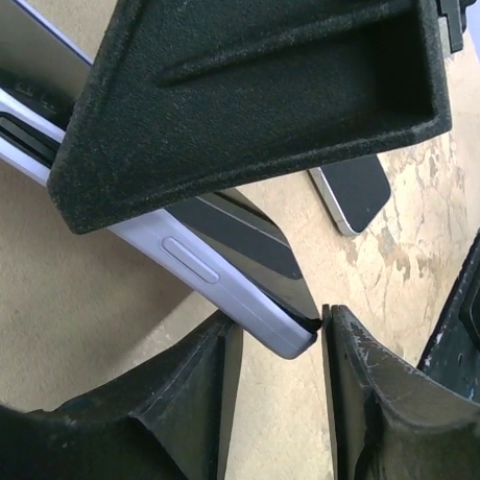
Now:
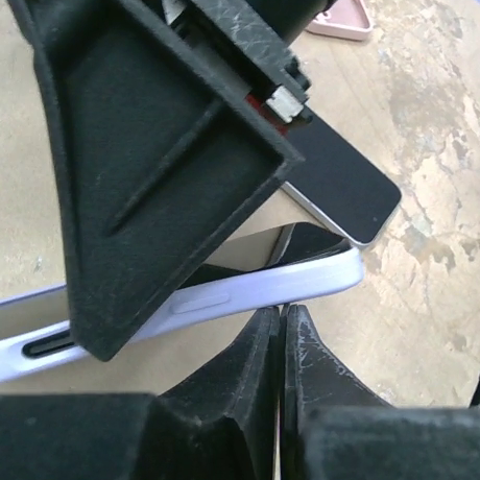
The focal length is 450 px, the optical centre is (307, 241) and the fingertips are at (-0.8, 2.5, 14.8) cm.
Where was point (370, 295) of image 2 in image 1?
[343, 286]
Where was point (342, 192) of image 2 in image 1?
[347, 170]
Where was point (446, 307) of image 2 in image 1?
[395, 316]
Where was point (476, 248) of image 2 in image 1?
[426, 266]
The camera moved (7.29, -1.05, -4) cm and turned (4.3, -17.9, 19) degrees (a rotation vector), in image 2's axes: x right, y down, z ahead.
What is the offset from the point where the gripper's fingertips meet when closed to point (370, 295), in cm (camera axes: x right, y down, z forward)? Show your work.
Match in image 1: (343, 286)
Lens distortion: small
With the camera's turn undone = (343, 286) rotated by (-4.3, 17.9, -19) degrees = (512, 285)
Shift in x = 512 − 370 = 142 px
Pixels from centre = 512 − 307 = 205 px
Depth = (focal length × move right − pixels from centre × move ahead) / shift = (450 × 7.29 − 205 × (-4)) / 142 = (3280.5 − (-820)) / 142 = 4100.5 / 142 = 28.9 cm
Right of the camera = (x − centre x) × depth / focal length = (370 − 307) × 28.9 / 450 = 4.0 cm
Down from the camera = (y − centre y) × depth / focal length = (295 − 241) × 28.9 / 450 = 3.5 cm
From the fingertips = (right, down, depth) − fingertips = (4.0, 3.5, 28.9) − (-0.8, 2.5, 14.8) = (4.8, 1.0, 14.1) cm
Between the fingers? no
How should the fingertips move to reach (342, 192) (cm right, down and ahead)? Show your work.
Match in image 1: (347, 170)
Lens distortion: small
With the camera's turn undone = (347, 170) rotated by (-4.3, 17.9, -19) degrees = (472, 166)
Shift in x = 472 − 342 = 130 px
Pixels from centre = 472 − 307 = 165 px
Depth = (focal length × move right − pixels from centre × move ahead) / shift = (450 × 7.29 − 165 × (-4)) / 130 = (3280.5 − (-660)) / 130 = 3940.5 / 130 = 30.3 cm
Right of the camera = (x − centre x) × depth / focal length = (342 − 307) × 30.3 / 450 = 2.4 cm
Down from the camera = (y − centre y) × depth / focal length = (192 − 241) × 30.3 / 450 = -3.3 cm
From the fingertips = (right, down, depth) − fingertips = (2.4, -3.3, 30.3) − (-0.8, 2.5, 14.8) = (3.2, -5.8, 15.5) cm
Between the fingers? no
